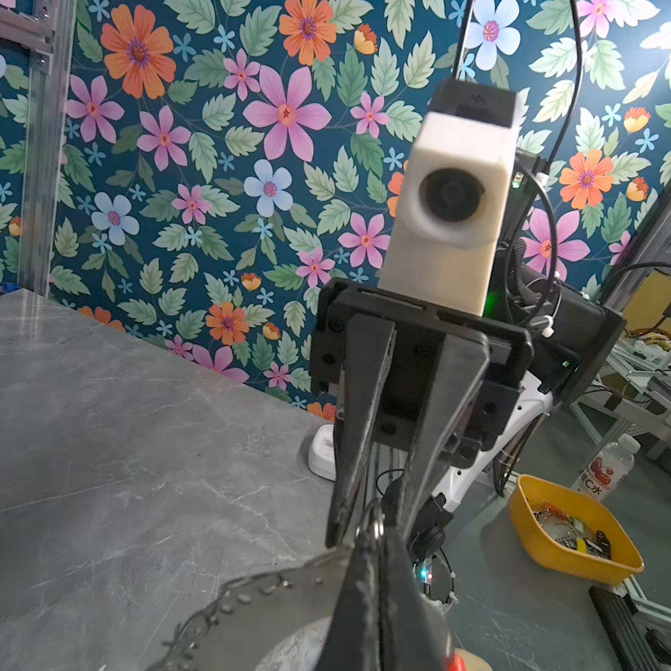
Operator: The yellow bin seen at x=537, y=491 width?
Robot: 25.9 centimeters
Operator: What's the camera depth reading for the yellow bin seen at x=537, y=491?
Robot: 78.0 centimeters
